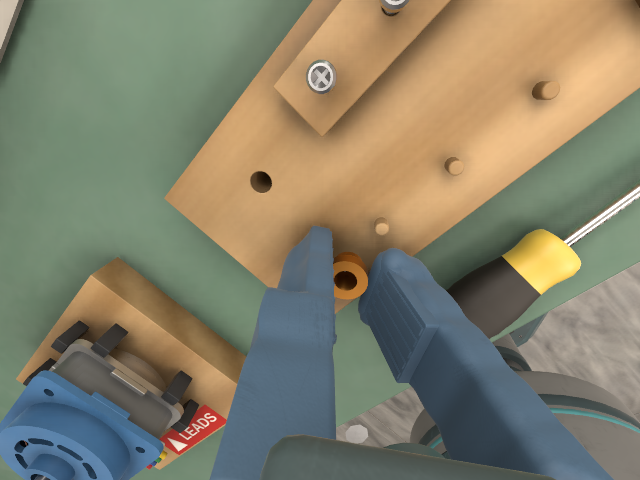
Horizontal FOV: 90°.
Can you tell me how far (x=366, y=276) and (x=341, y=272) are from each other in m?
0.02

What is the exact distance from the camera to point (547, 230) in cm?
17.0

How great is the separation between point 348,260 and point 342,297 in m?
0.02

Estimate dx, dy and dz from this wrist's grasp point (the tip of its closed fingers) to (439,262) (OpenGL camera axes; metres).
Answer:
(0.066, -0.004, -0.035)

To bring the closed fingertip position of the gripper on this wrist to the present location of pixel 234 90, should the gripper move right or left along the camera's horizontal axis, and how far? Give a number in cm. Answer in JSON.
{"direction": "left", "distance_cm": 4.5}

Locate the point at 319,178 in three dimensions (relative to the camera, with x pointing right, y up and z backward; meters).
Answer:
(0.000, 0.026, -0.137)

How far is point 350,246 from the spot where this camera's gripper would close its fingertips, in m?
0.01

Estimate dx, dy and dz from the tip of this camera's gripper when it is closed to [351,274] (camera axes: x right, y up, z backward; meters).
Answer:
(0.012, -0.007, 0.001)

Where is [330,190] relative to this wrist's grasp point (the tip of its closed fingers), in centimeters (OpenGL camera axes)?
(0.2, 3.1, 1.2)

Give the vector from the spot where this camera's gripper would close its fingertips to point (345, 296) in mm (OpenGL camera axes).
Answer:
(9, -16, 10)

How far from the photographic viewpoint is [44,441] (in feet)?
0.57

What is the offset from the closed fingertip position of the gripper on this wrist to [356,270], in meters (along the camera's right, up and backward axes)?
(0.013, -0.004, 0.016)

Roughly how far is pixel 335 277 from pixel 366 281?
1.3 cm

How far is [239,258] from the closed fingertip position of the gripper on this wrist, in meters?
0.04

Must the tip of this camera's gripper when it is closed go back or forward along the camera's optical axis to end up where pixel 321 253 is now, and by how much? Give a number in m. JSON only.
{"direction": "back", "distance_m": 0.030}

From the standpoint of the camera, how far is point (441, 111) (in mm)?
120

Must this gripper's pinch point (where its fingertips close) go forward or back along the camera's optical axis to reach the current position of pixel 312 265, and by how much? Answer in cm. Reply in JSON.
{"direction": "back", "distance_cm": 3.9}

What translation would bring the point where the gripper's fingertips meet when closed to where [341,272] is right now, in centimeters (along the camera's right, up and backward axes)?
(0.8, -0.6, 0.0)

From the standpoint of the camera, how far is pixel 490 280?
0.16 metres

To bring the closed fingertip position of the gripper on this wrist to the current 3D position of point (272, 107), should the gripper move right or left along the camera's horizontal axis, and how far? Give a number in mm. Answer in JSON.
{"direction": "left", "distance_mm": 21}
